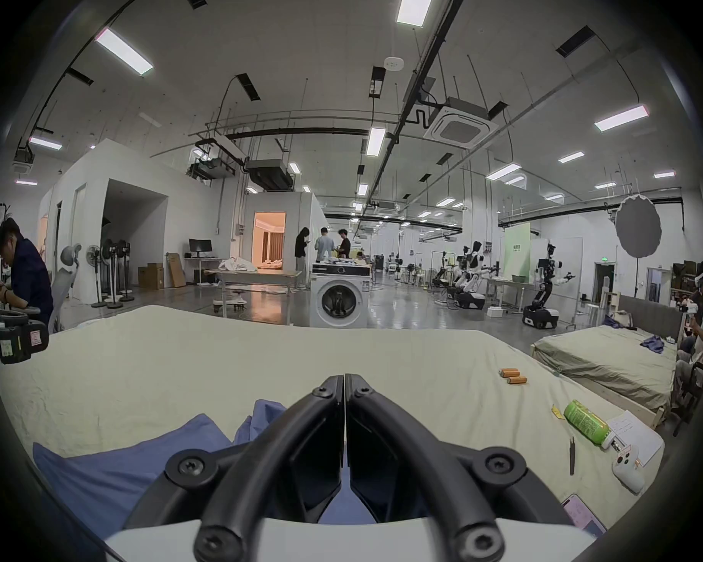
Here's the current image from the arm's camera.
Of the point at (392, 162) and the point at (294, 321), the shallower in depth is the point at (294, 321).
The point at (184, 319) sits 88 centimetres from the camera.
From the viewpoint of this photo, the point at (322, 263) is 215 centimetres away.
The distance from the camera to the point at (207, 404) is 37 centimetres.
